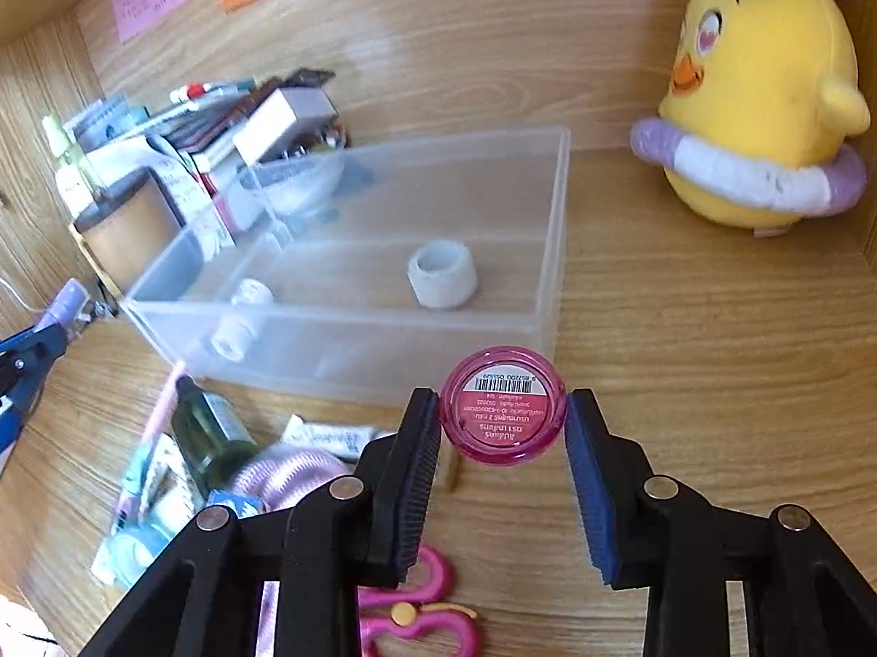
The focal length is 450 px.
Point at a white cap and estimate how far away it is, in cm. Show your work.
Position in the image: (440, 274)
Edge pixels: (412, 287), (474, 262)
Size in the image = sqrt((474 - 412)**2 + (287 - 262)**2) = 67 px
Actual size ~ 3.8 cm
Distance from the camera = focal length * actual size / size in the image = 450 * 3.8 / 67 = 25.5 cm
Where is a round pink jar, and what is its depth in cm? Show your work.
Position in the image: (504, 416)
Edge pixels: (502, 346), (502, 466)
Size in the image = 466 - 346 = 120 px
Actual size ~ 3.4 cm
Distance from the camera = focal length * actual size / size in the image = 450 * 3.4 / 120 = 12.8 cm
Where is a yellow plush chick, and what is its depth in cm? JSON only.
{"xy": [755, 102], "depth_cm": 19.2}
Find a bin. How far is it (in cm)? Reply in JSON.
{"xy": [551, 218], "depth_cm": 19.0}
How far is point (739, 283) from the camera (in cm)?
24.0
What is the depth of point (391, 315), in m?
0.163
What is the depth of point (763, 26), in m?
0.175
